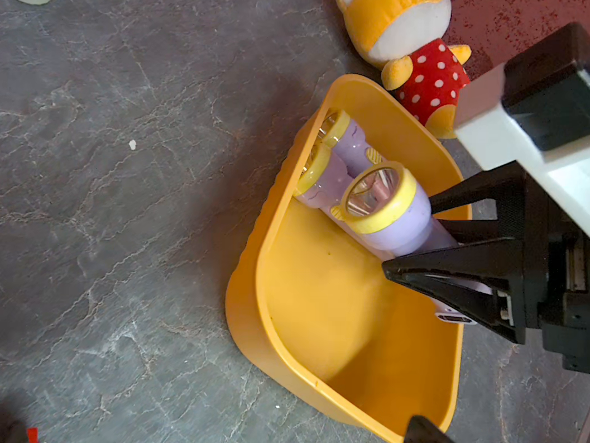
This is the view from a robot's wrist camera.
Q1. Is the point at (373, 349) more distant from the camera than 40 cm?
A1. No

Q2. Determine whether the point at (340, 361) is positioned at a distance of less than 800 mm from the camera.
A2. Yes

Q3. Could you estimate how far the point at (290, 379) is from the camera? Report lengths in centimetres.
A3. Estimated at 22.0 cm.

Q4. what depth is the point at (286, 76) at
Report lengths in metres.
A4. 0.383 m, roughly.

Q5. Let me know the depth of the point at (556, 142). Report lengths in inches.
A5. Around 6.8 in.

